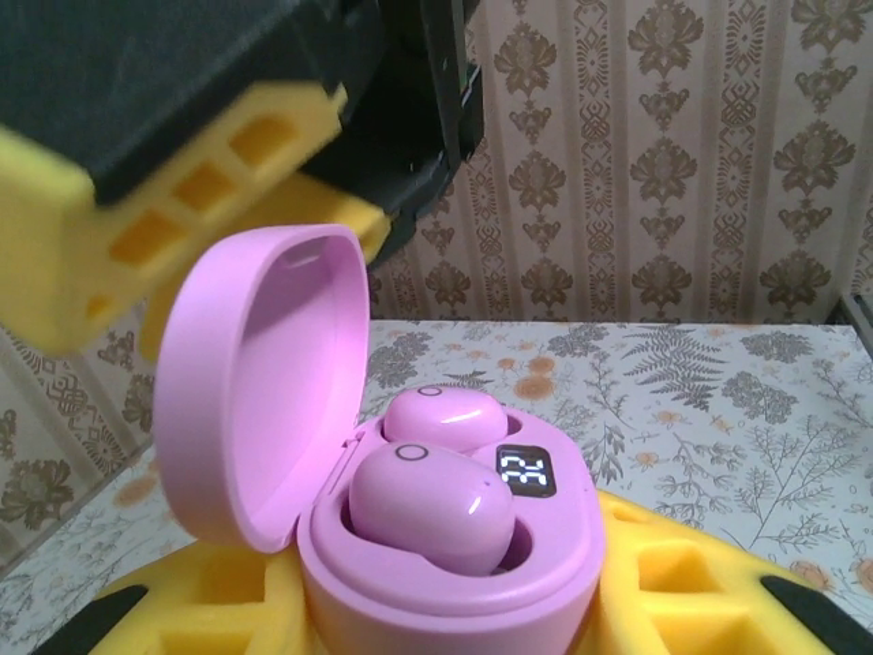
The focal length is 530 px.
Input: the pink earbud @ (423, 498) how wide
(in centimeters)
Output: Approx. 1.4 cm
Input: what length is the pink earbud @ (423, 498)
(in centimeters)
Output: Approx. 2.0 cm
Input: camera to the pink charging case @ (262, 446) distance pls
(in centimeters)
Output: Approx. 7.4 cm
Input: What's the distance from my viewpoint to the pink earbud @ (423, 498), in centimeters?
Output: Approx. 6.1 cm
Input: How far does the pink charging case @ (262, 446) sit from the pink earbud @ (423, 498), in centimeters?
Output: Approx. 2.6 cm
